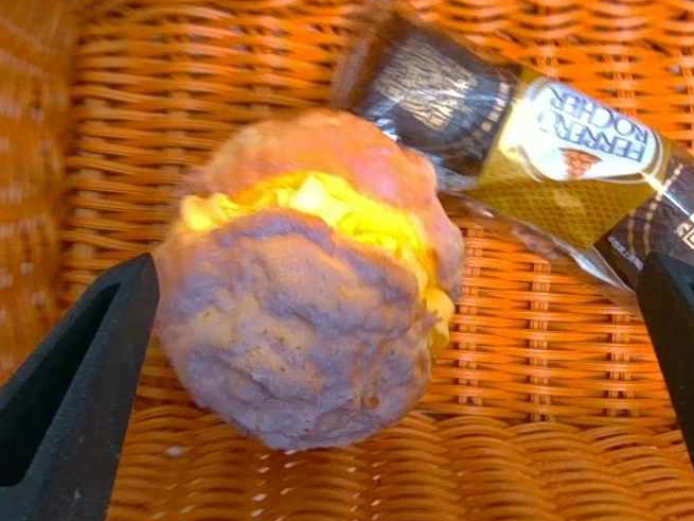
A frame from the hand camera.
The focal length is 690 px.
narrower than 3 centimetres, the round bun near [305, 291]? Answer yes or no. No
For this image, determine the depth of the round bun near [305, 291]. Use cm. 14.9 centimetres
